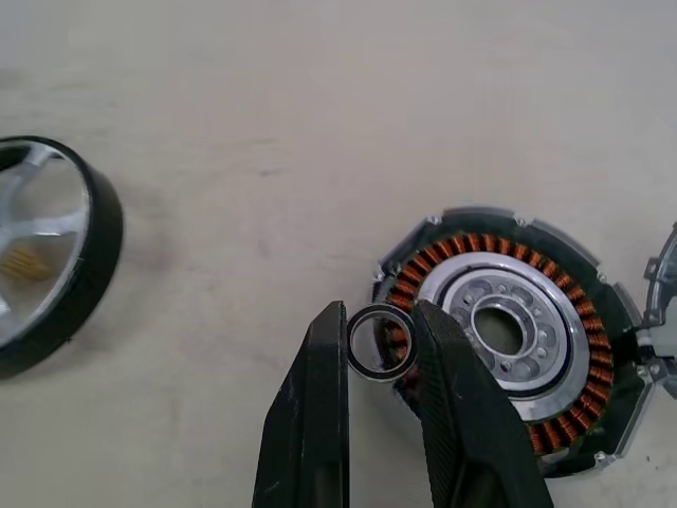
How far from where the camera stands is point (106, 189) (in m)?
0.138

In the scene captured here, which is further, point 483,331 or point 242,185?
point 242,185

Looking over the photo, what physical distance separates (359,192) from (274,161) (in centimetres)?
4.2

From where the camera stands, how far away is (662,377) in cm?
11.9

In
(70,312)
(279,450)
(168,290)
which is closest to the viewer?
(279,450)

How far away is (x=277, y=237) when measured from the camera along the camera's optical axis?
170 mm

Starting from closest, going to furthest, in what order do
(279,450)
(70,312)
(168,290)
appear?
(279,450) → (70,312) → (168,290)

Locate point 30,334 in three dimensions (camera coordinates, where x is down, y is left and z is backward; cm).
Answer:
(2.3, 8.4, -11.3)

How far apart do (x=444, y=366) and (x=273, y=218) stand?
0.382 feet

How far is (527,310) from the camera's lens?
13.6cm

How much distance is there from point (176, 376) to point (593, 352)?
136mm

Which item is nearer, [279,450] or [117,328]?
[279,450]

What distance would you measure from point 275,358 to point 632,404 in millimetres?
110

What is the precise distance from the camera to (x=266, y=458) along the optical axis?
0.200 feet

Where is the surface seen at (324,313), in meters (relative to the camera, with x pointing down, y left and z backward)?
(0.014, 0.002, -0.093)

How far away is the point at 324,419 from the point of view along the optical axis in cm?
6.5

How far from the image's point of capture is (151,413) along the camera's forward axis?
12.9 cm

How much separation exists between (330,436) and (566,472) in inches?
3.26

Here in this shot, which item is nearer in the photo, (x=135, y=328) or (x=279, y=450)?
(x=279, y=450)

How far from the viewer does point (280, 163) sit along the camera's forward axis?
193 millimetres

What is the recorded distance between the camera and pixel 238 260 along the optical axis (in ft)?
0.533

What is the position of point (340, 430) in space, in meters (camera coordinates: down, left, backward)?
(0.028, -0.001, -0.064)

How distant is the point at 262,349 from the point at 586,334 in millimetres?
109
